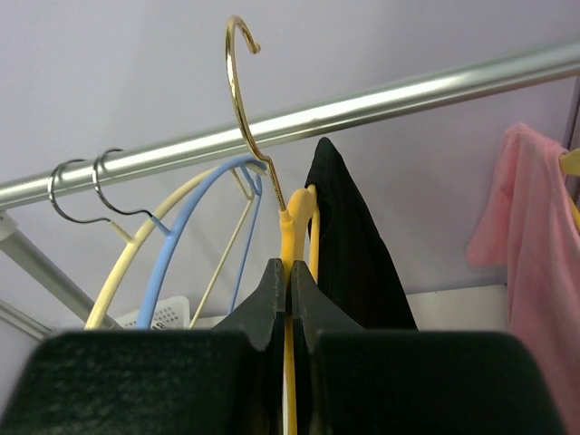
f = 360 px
Query: Estimate how far pixel x=6, y=208 lies from pixel x=401, y=189 in the physical scene. Answer in centimeters. Return JSON.
Result: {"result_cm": 46.0}
Query: pixel x=46, y=163 vs pixel x=6, y=208, which is further away
Return JSON.
Result: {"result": "pixel x=46, y=163"}
Query: I'd like the distance from the camera to pixel x=401, y=189. Answer in centimeters. Return JSON.
Result: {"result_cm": 52.6}
Query: What is the distance between the camera and pixel x=554, y=149? Answer in centimeters. Return JSON.
Result: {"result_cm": 29.2}
